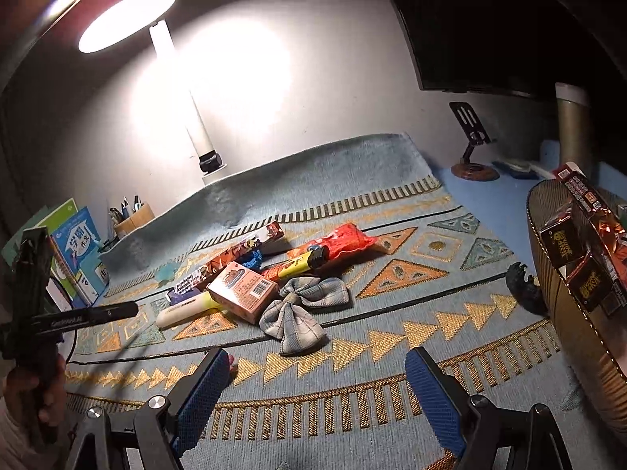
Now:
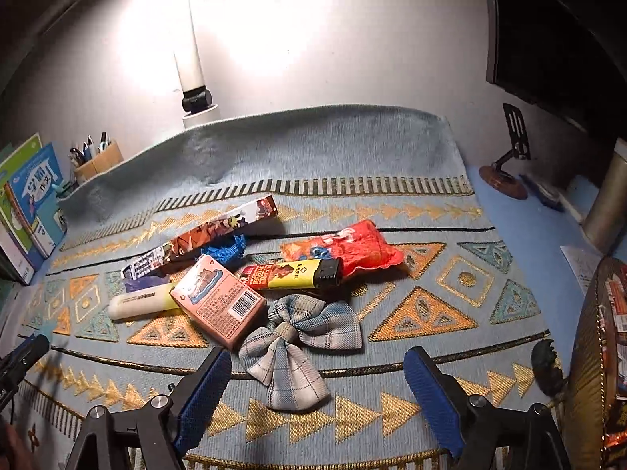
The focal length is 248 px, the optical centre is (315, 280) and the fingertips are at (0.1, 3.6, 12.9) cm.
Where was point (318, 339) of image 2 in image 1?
[316, 302]
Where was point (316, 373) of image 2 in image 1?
[315, 322]
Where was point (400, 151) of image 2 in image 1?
[373, 171]
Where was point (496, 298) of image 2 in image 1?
[466, 252]
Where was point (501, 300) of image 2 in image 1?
[471, 253]
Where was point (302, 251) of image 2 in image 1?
[301, 250]
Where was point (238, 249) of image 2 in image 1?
[257, 261]
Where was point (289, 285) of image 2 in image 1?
[292, 272]
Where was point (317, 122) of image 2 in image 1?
[304, 163]
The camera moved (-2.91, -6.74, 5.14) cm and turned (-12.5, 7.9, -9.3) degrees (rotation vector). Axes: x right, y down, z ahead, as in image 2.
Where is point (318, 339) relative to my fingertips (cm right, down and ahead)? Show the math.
Same point in image 1: (316, 302)
Lens distortion: small
With the camera's turn undone = (316, 302) rotated by (12.5, -7.9, 9.3) degrees = (282, 245)
Parallax in y = 245 - 339 = -94 px
Pixels from centre = 245 - 280 = -35 px
Depth = (focal length * move down - pixels from centre * move ahead) / parallax = (248 * (-6.74) - (-35) * 5.14) / (-94) = (-1671.52 - (-179.9)) / (-94) = -1491.62 / (-94) = 15.9 cm
Right of the camera = (x - centre x) * depth / focal length = (318 - 315) * 15.9 / 248 = 0.2 cm
Down from the camera = (y - centre y) * depth / focal length = (339 - 280) * 15.9 / 248 = 3.8 cm
Offset = (right, down, depth) - fingertips = (0.2, 3.8, 15.9) - (0.1, 3.6, 12.9) = (0.1, 0.2, 3.0) cm
Would the fingertips close on that exact spot? no
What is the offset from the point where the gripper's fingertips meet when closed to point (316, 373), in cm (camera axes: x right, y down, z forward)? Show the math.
Same point in image 1: (315, 322)
Lens distortion: small
With the camera's turn undone = (315, 322) rotated by (12.5, -7.9, 9.3) degrees = (278, 264)
Parallax in y = 264 - 373 = -109 px
Pixels from centre = 264 - 280 = -16 px
Depth = (focal length * move down - pixels from centre * move ahead) / parallax = (248 * (-6.74) - (-16) * 5.14) / (-109) = (-1671.52 - (-82.24)) / (-109) = -1589.28 / (-109) = 14.6 cm
Right of the camera ~ 0.0 cm
Down from the camera ~ 5.8 cm
Offset = (right, down, depth) - fingertips = (0.0, 5.8, 14.6) - (0.1, 3.6, 12.9) = (-0.1, 2.2, 1.7) cm
Would the fingertips close on that exact spot? no
